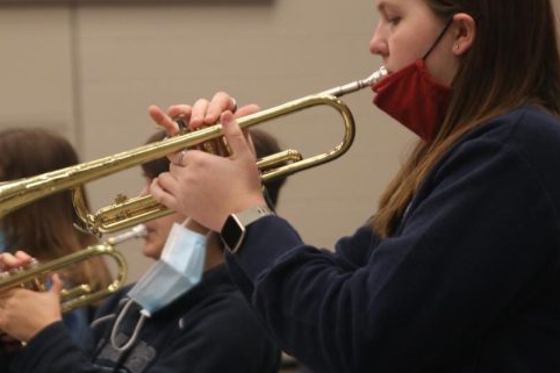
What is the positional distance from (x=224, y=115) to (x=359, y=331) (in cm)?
68

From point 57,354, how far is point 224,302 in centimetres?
32

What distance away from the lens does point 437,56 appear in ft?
11.6

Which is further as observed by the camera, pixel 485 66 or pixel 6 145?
pixel 6 145

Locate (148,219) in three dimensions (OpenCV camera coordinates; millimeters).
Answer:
(-201, 50, 4338)

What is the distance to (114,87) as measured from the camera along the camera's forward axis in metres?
14.9

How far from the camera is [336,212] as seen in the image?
1513 cm

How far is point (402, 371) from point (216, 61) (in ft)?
39.1

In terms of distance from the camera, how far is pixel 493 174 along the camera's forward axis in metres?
3.23

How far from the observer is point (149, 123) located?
14.8 meters

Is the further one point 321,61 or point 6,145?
point 321,61

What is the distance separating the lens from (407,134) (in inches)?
607

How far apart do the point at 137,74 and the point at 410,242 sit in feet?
38.6

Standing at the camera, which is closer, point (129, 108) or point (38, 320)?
point (38, 320)

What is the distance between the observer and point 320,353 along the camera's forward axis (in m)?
3.26

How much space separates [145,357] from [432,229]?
1874 mm

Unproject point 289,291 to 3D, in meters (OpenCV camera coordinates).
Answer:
(0.01, 0.12, 3.33)

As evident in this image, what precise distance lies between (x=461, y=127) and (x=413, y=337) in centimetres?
39

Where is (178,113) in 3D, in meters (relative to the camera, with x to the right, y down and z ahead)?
(-0.14, -0.10, 4.03)

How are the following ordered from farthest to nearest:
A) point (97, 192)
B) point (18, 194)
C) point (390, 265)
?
point (97, 192), point (18, 194), point (390, 265)

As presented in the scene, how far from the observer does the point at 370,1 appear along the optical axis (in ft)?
50.8

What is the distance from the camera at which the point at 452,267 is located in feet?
10.4

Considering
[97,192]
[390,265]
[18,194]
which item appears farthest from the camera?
[97,192]
